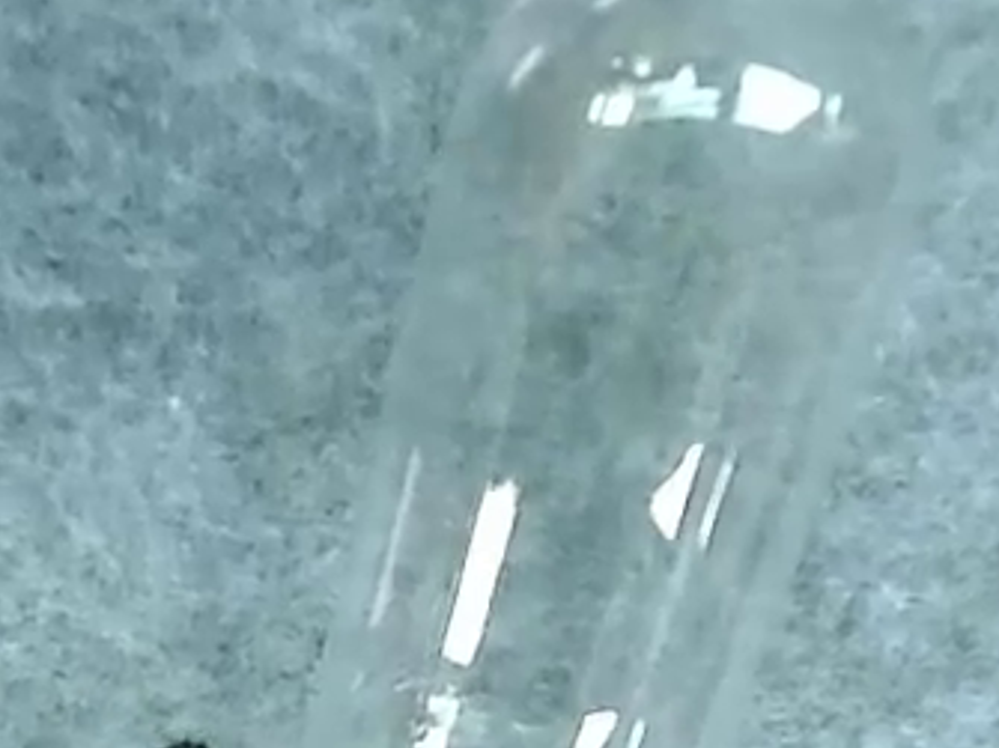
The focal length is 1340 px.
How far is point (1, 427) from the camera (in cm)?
14.6
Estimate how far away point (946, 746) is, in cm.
16.2
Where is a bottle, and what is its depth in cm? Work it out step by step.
Location: (639, 323)
Edges: (398, 341), (830, 446)
Size in pixels = sqrt((830 - 398)^2 + (446 - 341)^2) = 445 px
Actual size: about 4.9 cm
Depth = focal length * actual size / size in pixels = 1340 * 4.9 / 445 = 14.8 cm
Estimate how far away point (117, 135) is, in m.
0.14
